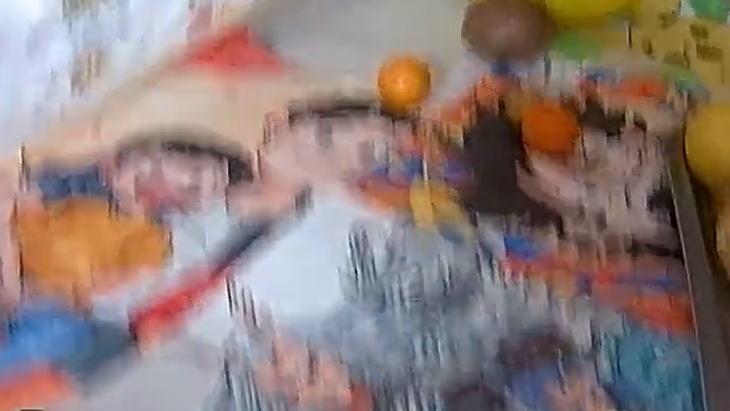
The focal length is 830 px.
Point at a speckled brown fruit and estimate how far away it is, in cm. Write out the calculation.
Pixel: (501, 28)
Endpoints: (462, 29), (554, 29)
Size in pixels = 554 - 462 = 92 px
Physical size ≈ 6.6 cm
Depth = focal length · physical size / size in pixels = 830 · 6.6 / 92 = 59.5 cm
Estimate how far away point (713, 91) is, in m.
0.546
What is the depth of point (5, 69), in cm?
34.5
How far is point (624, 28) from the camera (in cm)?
65.2
